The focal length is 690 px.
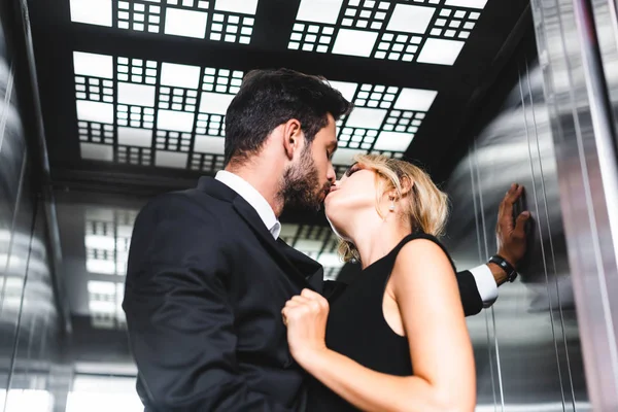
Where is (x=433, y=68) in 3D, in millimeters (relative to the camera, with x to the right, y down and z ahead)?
(506, -561, 2812)

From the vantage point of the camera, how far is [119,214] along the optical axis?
4.33 meters

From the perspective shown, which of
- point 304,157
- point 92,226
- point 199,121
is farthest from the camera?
point 92,226

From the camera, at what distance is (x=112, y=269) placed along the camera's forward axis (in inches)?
215

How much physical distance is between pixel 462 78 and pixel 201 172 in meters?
1.59

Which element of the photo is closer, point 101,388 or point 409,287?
point 409,287

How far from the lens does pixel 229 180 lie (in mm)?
2023

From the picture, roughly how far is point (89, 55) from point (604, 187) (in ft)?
6.53

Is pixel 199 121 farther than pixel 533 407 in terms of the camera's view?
Yes

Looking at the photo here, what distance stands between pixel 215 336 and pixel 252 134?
2.73 ft

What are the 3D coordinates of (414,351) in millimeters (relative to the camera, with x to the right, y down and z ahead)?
(251, 347, 1640)

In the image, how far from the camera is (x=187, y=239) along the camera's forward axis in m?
1.61

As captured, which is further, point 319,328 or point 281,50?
point 281,50

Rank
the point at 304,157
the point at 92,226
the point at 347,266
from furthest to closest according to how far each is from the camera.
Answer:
the point at 347,266 > the point at 92,226 > the point at 304,157

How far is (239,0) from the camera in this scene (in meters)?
2.42

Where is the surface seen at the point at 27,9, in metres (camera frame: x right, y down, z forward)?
(-1.01, -0.70, 2.46)

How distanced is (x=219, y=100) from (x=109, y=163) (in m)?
0.90

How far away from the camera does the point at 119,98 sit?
10.2 feet

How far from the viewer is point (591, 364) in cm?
171

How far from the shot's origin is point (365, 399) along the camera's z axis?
1576 mm

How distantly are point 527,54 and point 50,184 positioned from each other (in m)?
2.58

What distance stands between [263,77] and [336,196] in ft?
1.52

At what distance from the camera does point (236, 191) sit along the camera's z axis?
1.99m
